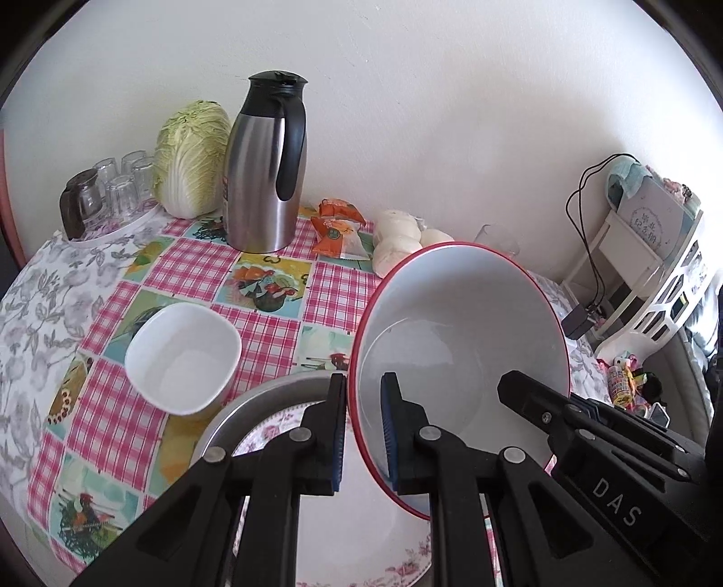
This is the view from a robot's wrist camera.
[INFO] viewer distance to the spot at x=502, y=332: 14 centimetres
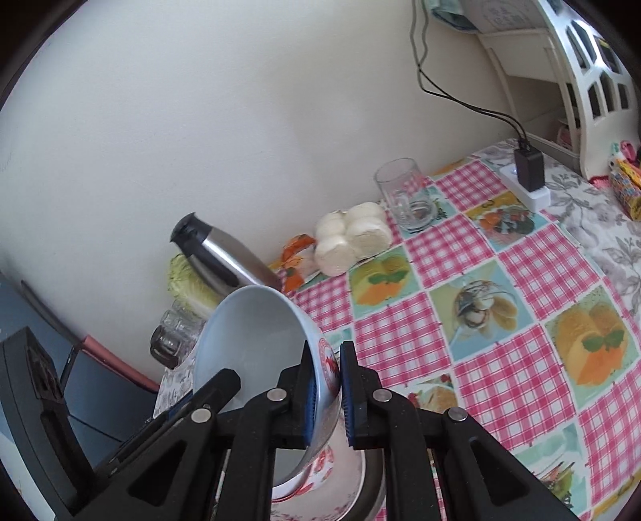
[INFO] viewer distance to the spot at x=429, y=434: 6 centimetres
